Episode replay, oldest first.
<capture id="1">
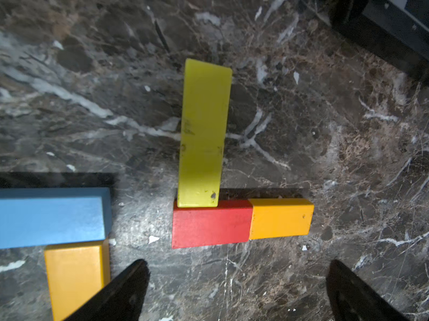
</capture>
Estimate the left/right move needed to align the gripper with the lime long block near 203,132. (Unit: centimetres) 2.2 cm left or so.
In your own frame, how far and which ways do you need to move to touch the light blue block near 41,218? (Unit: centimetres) It's 11.3 cm left, 1.5 cm up and 1.6 cm forward.
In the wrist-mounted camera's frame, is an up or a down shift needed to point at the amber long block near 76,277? Move the hand down.
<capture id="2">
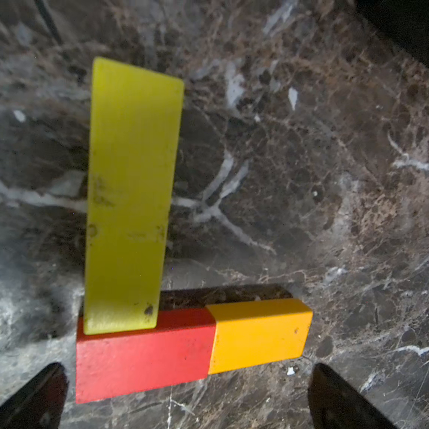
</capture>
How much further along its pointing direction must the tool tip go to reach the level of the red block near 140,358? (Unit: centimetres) Close to 1.3 cm.
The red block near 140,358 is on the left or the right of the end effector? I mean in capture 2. For the red block near 140,358, it's left.
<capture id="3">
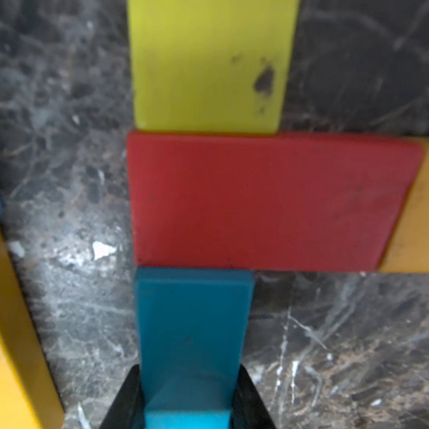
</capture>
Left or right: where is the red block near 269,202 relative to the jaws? Right.
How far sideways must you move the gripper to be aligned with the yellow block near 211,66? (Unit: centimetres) About 0.4 cm right, I think.
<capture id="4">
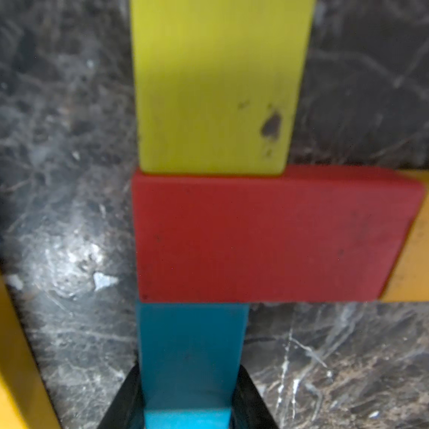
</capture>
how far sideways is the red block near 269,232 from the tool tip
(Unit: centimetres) About 1.8 cm right.
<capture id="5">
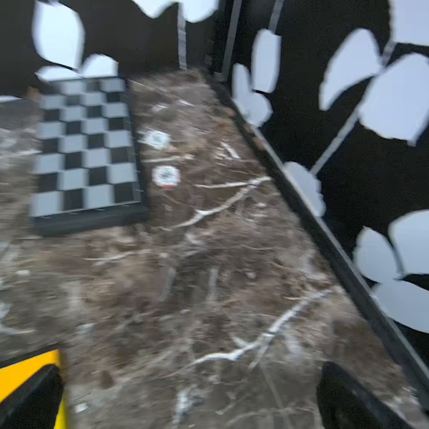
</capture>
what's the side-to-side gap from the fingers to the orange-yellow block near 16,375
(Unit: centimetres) 16.1 cm left, approximately.
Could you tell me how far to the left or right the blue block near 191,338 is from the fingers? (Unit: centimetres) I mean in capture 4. 0.1 cm right, roughly.
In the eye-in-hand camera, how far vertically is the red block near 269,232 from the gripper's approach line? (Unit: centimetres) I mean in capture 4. 6.2 cm up in the wrist view.
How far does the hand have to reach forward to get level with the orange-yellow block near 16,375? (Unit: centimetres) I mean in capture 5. Around 9.1 cm to go.
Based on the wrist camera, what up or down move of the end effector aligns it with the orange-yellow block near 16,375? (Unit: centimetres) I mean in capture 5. Just 13.3 cm down.
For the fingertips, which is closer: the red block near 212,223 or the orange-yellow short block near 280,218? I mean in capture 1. The red block sits closer.
